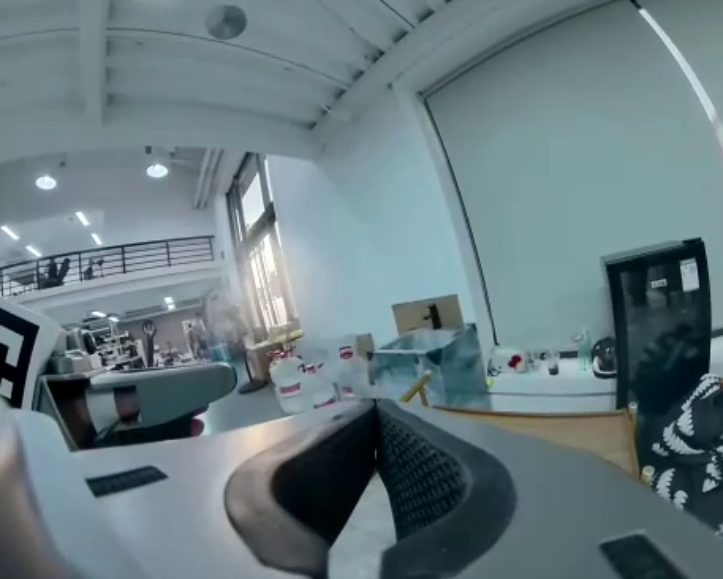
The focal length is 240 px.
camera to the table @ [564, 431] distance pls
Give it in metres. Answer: It's roughly 0.464 metres from the lens.
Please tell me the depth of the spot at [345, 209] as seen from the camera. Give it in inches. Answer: Depth: 85.9 inches.
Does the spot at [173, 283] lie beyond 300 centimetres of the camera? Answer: Yes
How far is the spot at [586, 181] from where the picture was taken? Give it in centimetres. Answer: Looks like 96.2 centimetres.
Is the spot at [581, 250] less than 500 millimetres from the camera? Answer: No
